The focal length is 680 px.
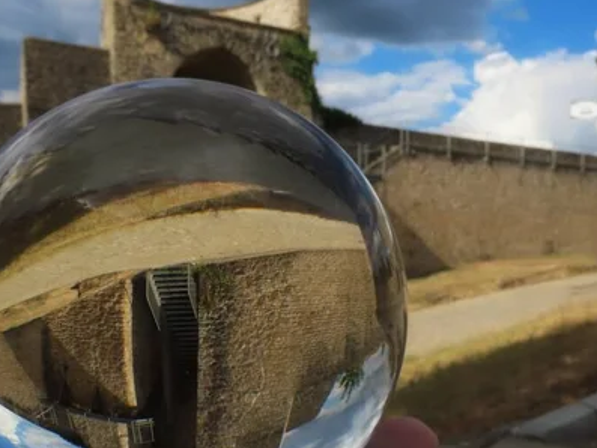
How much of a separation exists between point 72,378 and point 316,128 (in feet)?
2.68

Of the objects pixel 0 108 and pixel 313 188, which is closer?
pixel 313 188

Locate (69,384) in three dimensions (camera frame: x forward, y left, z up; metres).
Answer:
(1.26, 0.44, -0.31)

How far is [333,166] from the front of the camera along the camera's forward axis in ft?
5.11

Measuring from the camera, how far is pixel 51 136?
4.78 feet

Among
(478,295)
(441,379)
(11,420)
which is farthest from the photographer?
(478,295)

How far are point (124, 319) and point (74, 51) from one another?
16675mm

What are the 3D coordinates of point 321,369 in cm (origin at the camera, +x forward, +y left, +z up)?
(137, -5, -30)

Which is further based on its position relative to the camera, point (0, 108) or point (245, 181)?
point (0, 108)

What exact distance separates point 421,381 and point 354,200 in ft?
20.1

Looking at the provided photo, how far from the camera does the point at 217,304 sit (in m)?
1.27

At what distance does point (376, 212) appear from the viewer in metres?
1.62

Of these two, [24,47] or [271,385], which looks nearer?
[271,385]

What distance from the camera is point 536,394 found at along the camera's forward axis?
598cm

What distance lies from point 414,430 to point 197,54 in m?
17.9

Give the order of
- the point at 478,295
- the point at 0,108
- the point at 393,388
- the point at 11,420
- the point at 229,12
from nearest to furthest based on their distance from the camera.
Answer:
the point at 11,420 < the point at 393,388 < the point at 478,295 < the point at 0,108 < the point at 229,12

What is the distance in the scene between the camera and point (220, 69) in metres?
20.6

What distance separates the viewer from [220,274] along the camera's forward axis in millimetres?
1273

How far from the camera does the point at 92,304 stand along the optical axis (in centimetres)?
125

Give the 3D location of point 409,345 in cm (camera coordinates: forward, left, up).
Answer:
(1035, -169, -184)

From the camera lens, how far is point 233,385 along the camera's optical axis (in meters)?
1.30

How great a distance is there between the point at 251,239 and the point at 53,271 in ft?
1.27

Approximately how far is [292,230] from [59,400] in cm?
56
